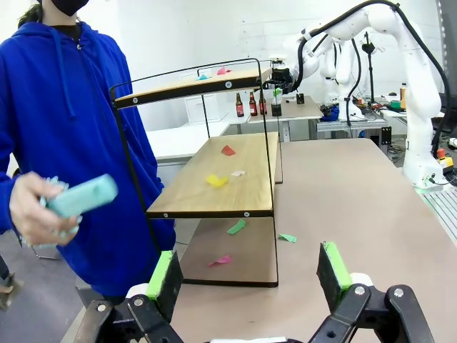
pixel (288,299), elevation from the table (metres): 0.000
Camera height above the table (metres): 0.354
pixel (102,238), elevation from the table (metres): 0.042
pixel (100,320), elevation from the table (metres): 0.278
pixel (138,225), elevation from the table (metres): 0.021
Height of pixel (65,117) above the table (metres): 0.331
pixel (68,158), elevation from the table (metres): 0.249
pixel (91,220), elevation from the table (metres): 0.097
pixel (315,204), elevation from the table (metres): 0.000
